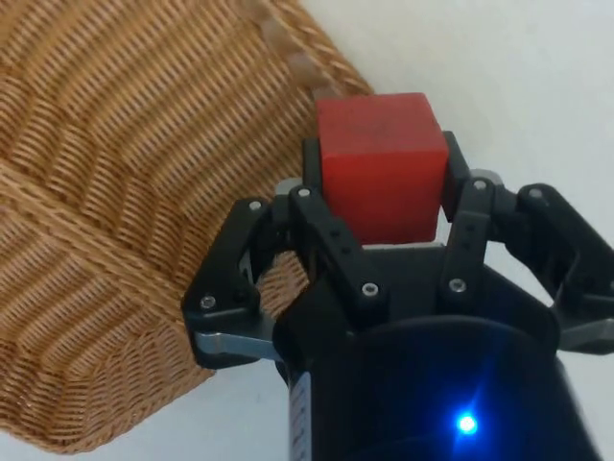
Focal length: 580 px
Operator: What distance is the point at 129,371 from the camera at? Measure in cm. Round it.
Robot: I'd say 48cm.
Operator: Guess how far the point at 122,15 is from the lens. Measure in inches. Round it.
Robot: Estimated at 13in.
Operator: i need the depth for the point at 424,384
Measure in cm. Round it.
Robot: 11cm.
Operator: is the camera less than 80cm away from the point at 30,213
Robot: yes
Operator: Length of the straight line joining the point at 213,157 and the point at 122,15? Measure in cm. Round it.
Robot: About 10cm apart.
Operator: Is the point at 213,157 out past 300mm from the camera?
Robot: yes
